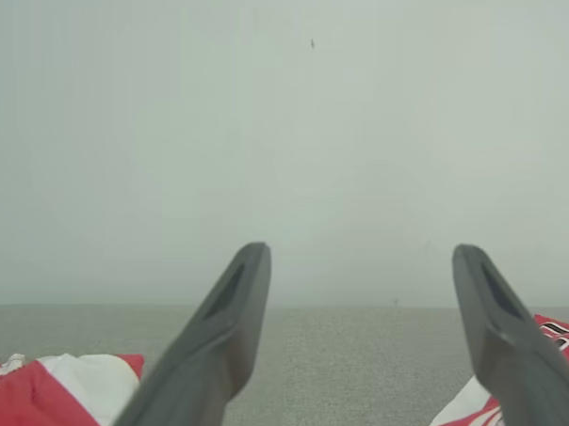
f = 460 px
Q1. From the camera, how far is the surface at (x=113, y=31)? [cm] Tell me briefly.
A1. The surface at (x=113, y=31) has a depth from the camera of 52.7cm.

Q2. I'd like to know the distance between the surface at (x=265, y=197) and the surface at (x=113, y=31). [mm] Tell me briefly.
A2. The segment joining the surface at (x=265, y=197) and the surface at (x=113, y=31) has a length of 246mm.

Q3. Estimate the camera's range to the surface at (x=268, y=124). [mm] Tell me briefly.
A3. The surface at (x=268, y=124) has a depth from the camera of 565mm.

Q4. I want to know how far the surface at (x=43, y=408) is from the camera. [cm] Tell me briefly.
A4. In this image, the depth of the surface at (x=43, y=408) is roughly 27.3cm.

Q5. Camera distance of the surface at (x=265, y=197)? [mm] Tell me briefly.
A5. The distance from the camera to the surface at (x=265, y=197) is 591mm.

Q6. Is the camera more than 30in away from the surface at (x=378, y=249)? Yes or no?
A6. no

